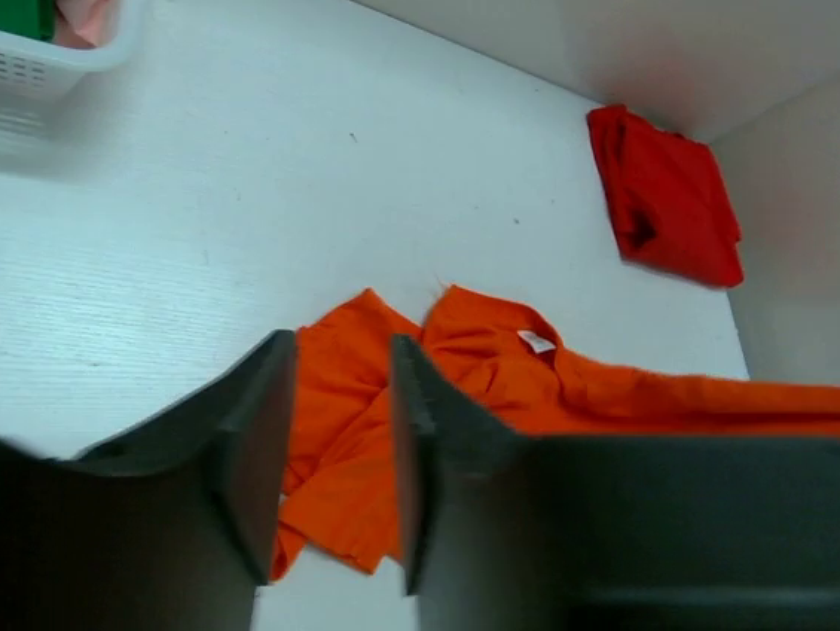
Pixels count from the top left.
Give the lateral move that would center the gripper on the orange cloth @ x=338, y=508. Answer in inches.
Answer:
Left 0.5 in
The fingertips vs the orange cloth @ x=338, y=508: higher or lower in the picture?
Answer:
Higher
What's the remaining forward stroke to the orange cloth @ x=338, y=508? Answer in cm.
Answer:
About 5.8 cm
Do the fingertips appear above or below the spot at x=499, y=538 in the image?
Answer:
Above
